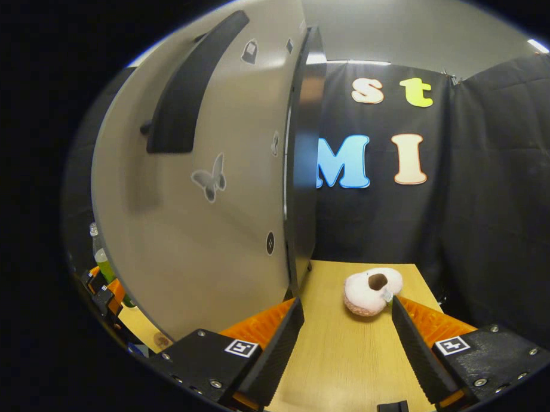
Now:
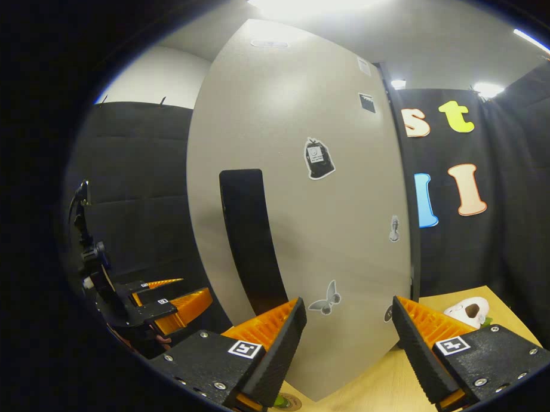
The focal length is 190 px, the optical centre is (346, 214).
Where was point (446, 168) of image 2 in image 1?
[390, 135]
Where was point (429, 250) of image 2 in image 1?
[357, 213]
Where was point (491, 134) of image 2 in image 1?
[450, 112]
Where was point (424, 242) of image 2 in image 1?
[352, 204]
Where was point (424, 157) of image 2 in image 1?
[369, 122]
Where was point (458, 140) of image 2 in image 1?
[411, 112]
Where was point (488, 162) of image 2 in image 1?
[438, 136]
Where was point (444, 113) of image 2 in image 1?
[404, 87]
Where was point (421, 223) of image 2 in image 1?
[349, 184]
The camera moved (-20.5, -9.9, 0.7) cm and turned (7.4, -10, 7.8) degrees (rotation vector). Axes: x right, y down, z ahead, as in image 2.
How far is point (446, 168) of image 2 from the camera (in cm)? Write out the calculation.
Same point in image 1: (390, 135)
Lens distortion: too large to triangulate
Depth by eye ~ 84.8 cm
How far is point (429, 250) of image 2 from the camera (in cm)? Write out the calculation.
Same point in image 1: (357, 213)
Lens distortion: too large to triangulate
Depth by eye ~ 83.5 cm
